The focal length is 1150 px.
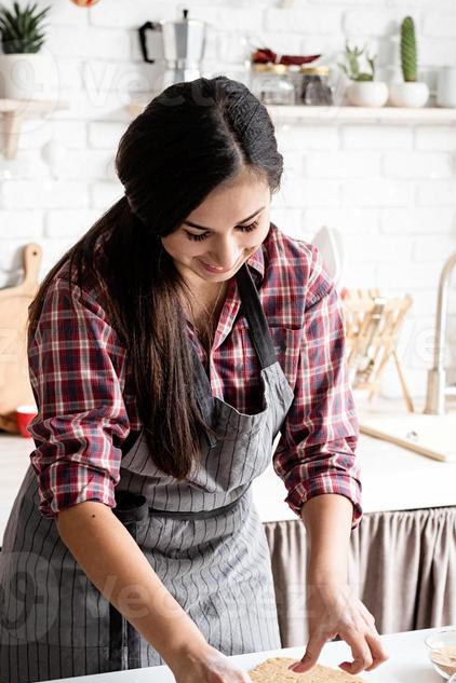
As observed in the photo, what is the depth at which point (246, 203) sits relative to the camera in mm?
1470

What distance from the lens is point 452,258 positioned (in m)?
3.10

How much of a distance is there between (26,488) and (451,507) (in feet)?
4.03

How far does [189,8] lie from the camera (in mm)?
3089

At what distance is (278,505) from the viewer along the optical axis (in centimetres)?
253

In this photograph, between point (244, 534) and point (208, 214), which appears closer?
point (208, 214)

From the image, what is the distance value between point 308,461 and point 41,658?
20.3 inches

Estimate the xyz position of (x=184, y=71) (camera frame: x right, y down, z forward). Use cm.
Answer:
(-11, -70, 296)

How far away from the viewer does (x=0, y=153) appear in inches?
118

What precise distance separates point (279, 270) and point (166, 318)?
24 centimetres

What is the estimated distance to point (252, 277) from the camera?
1755 mm

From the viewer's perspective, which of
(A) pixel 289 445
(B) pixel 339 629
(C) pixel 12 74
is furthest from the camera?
(C) pixel 12 74

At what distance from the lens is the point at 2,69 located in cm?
288

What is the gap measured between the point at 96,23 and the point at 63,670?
6.05 ft

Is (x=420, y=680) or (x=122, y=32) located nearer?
(x=420, y=680)

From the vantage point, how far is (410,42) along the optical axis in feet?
10.6

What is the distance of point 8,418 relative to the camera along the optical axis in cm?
298

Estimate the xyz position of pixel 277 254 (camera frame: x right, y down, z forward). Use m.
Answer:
(0.08, -0.14, 1.78)

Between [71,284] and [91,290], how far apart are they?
28mm

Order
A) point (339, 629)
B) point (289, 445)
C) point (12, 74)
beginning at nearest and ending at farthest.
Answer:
point (339, 629)
point (289, 445)
point (12, 74)

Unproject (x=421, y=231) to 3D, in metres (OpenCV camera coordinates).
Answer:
(0.58, -0.33, 3.42)

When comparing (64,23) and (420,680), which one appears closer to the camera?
(420,680)

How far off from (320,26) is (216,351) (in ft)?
5.83
